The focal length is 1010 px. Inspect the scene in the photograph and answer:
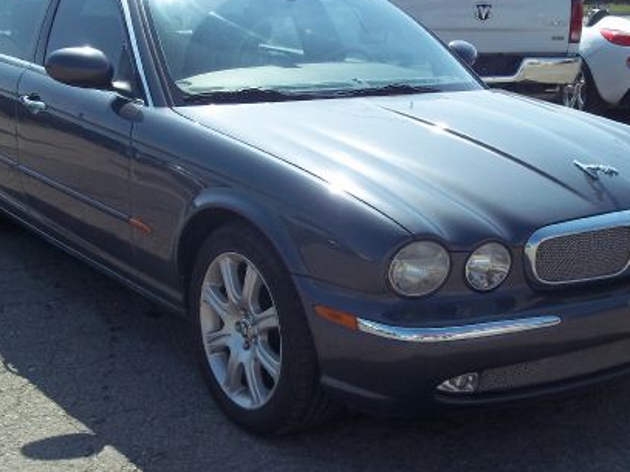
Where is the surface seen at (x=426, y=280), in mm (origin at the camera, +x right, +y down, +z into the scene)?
(326, 131, 2948)

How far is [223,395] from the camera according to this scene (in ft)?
11.8

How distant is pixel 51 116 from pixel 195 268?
1319 millimetres

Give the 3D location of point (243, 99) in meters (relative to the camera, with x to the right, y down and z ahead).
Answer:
(-0.28, -0.53, 3.96)

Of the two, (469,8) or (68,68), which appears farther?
(469,8)

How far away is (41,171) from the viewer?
4742 millimetres

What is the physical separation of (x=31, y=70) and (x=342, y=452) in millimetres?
2575

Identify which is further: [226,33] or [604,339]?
[226,33]

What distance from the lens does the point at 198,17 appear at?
13.9 ft

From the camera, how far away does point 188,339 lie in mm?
4474

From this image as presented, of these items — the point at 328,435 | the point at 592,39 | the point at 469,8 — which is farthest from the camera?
the point at 592,39

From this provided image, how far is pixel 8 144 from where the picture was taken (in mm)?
5063

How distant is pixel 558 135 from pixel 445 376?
1.25 meters

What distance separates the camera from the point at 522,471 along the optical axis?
325cm

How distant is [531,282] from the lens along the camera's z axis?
3030mm

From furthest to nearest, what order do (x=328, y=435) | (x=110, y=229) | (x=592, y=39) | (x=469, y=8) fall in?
(x=592, y=39) > (x=469, y=8) > (x=110, y=229) > (x=328, y=435)

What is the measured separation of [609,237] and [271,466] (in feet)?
4.30

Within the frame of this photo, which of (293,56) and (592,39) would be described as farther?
(592,39)

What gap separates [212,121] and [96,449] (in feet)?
4.04

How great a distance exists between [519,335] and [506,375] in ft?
0.51

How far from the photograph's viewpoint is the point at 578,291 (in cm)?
310

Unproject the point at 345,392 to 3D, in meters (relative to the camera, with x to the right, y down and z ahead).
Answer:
(0.09, 0.48, 3.08)

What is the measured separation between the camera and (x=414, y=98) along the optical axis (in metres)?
4.22
